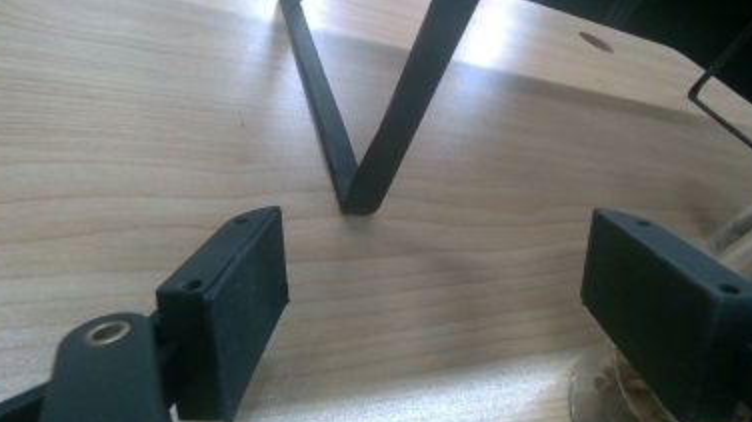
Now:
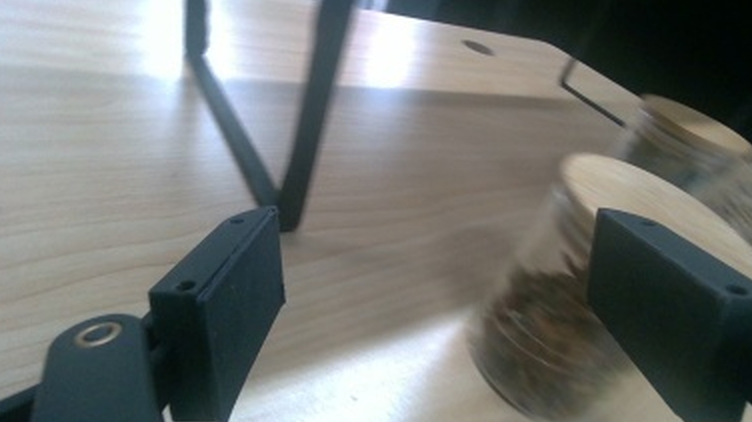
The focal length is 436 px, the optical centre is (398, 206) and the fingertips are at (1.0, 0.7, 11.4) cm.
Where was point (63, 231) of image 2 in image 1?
[106, 167]
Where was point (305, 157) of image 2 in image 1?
[398, 129]
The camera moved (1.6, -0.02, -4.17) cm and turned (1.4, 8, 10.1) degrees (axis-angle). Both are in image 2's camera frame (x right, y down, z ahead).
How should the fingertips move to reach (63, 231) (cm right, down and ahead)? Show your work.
Same point in image 1: (106, 167)
Lens distortion: small
Corrected for the turn = (106, 167) rotated by (-1.4, -8, -10.1) degrees = (7, 237)
Shift in x = 7 − 63 = -56 px
Pixels from centre = 7 − 398 = -391 px
Depth = (focal length × move right − pixels from centre × move ahead) / shift = (436 × 1.6 − (-391) × (-4.17)) / (-56) = (697.6 − 1630.47) / (-56) = -932.87 / (-56) = 16.7 cm
Right of the camera ≈ -13.0 cm
Down from the camera ≈ 0.9 cm
From the fingertips = (right, down, depth) − fingertips = (-13.0, 0.9, 16.7) − (1.0, 0.7, 11.4) = (-14.0, 0.2, 5.3) cm
Between the fingers? no
